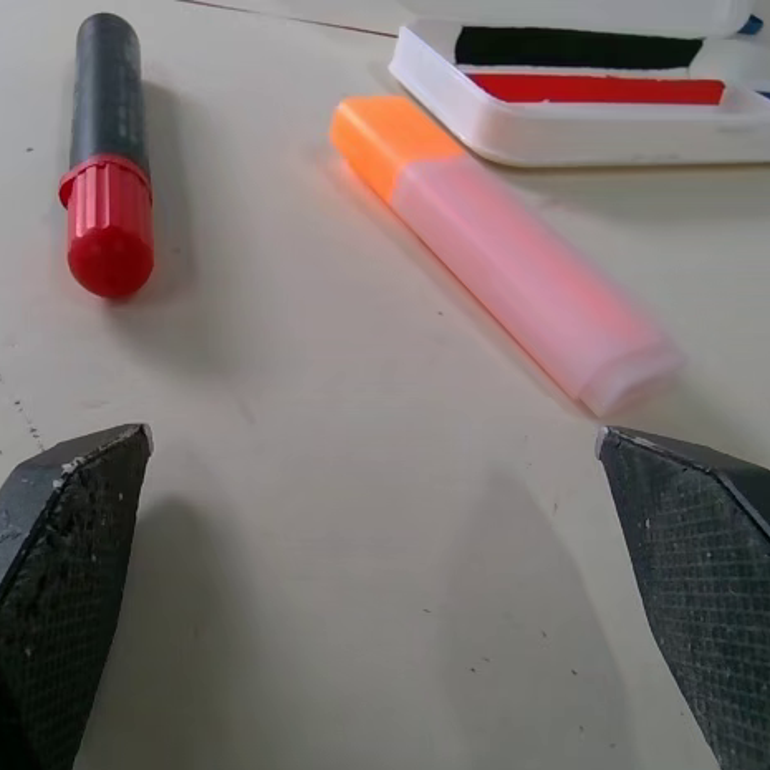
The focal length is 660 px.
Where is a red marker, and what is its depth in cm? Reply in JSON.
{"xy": [105, 189], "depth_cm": 13.0}
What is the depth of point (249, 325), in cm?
13.4
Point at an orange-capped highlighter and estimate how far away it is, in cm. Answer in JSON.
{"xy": [605, 355], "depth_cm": 13.1}
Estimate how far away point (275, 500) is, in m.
0.108
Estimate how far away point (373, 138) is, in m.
0.172
